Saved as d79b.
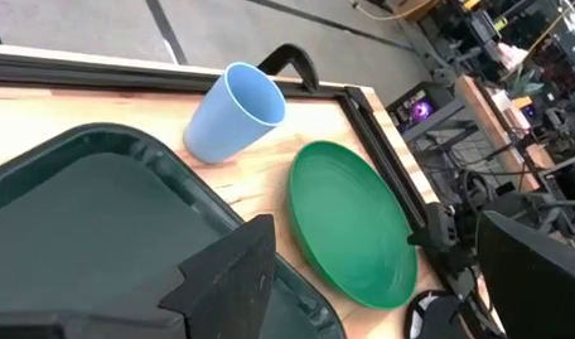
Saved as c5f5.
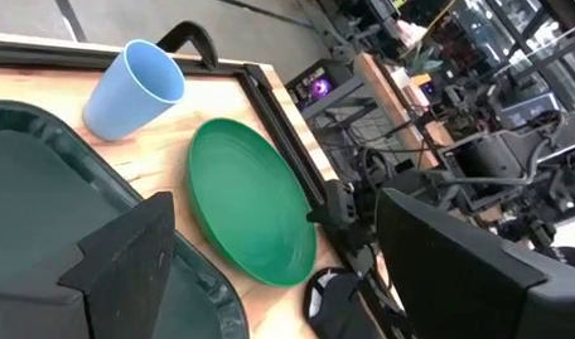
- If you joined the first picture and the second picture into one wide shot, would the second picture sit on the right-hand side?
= yes
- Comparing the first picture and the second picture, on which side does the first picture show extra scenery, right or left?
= left
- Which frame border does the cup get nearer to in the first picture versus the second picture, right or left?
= right
